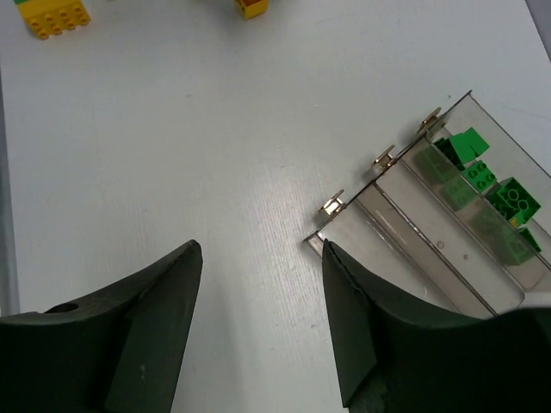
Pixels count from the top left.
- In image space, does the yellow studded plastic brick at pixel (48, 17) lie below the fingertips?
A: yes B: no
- B
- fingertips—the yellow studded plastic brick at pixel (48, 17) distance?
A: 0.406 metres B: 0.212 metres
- A
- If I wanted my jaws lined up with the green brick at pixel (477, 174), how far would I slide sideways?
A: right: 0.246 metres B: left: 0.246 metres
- A
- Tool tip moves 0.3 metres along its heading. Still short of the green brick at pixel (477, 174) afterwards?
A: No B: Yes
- A
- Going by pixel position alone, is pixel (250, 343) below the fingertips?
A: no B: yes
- B
